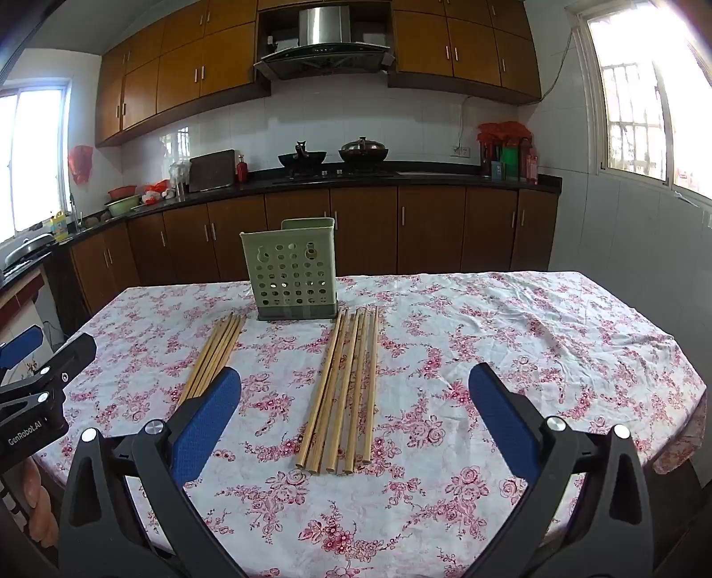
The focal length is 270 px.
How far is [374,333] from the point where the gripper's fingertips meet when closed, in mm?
238

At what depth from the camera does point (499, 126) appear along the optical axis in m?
1.599

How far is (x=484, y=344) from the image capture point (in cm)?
33.3

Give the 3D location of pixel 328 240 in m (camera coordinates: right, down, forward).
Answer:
(-0.036, -0.065, 0.361)

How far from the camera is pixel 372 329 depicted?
0.382 m

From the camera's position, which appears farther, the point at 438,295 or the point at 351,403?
the point at 438,295

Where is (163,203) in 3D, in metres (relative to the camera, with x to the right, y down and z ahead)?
(-1.390, -0.620, 1.560)

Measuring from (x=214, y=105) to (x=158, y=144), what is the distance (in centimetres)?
69.8

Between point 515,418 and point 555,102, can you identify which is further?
point 555,102

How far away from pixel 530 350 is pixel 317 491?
0.309 metres

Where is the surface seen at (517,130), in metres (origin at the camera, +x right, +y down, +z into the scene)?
(1.208, -1.183, 1.539)

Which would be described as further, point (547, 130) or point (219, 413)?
point (547, 130)

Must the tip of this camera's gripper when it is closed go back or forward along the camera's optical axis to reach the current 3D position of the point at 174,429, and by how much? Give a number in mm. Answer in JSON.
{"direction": "back", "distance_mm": 67}

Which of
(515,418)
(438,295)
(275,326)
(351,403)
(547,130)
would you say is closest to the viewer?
(515,418)

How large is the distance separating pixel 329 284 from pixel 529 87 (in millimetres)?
2095

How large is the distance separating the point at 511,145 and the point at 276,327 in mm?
2027

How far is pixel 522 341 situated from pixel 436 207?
1.283 meters

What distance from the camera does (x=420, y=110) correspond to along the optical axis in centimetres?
168.5

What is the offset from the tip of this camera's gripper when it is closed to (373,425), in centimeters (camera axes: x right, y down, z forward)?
(1.5, 9.2, 10.7)

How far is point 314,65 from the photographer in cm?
134.6

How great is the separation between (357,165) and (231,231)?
87.2cm

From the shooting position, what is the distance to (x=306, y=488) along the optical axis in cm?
17.6

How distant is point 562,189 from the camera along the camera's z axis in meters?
1.365

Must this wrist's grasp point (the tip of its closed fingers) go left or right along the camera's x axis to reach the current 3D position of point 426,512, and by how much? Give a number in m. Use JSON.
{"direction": "right", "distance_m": 0.052}

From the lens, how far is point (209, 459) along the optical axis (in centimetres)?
19.0

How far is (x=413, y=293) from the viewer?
1.581 ft

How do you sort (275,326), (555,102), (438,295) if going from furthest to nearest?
1. (555,102)
2. (438,295)
3. (275,326)
